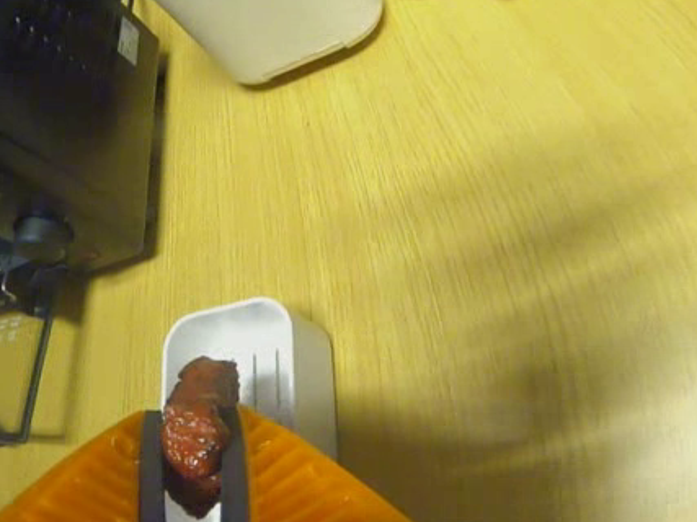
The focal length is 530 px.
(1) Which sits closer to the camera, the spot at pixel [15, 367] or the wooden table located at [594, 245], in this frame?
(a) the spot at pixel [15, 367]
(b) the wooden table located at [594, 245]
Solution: b
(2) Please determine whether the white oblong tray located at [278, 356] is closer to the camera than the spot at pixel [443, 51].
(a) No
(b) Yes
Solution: b
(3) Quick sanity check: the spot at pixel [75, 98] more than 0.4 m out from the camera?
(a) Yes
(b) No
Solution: b
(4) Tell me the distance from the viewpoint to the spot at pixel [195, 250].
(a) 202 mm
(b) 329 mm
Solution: b
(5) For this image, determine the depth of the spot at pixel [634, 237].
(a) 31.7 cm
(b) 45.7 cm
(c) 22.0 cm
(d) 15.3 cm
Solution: c
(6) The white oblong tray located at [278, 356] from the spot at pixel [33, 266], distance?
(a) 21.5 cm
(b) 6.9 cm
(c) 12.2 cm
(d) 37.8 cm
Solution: a
